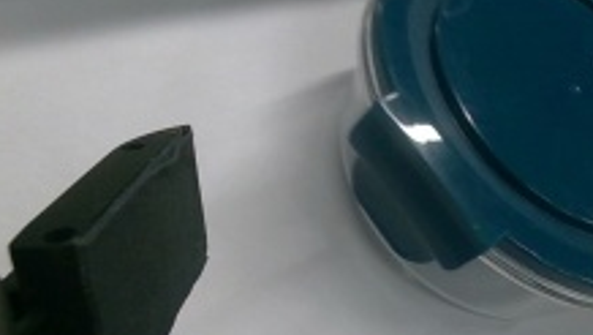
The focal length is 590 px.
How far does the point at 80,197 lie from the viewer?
0.083 m

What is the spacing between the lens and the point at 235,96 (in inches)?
9.08

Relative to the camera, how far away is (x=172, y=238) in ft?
0.317

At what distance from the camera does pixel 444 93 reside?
16.4cm

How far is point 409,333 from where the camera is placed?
202 mm

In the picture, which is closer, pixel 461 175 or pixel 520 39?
pixel 461 175

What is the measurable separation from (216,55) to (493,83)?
0.372ft

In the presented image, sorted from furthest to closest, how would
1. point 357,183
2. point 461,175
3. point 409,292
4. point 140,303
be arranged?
point 409,292 > point 357,183 > point 461,175 > point 140,303

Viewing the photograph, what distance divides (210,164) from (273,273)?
0.146 feet

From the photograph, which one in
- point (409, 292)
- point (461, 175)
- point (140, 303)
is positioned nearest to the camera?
point (140, 303)

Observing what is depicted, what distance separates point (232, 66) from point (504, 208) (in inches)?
5.09

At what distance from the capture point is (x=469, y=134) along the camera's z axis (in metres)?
0.159

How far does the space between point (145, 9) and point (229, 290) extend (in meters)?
0.117

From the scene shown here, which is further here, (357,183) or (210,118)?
(210,118)

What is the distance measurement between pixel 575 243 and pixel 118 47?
6.65 inches

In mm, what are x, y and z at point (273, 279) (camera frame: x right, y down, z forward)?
(-7, 37, 196)

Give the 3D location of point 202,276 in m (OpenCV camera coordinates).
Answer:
(-0.028, 0.034, 0.188)

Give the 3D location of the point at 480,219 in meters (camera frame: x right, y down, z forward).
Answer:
(0.047, 0.013, 0.145)

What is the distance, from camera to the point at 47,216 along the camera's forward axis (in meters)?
0.080

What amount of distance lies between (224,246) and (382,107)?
74 mm

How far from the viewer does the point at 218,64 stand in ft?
0.777

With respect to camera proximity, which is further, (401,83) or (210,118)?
(210,118)

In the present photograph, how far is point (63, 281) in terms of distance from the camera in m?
0.075
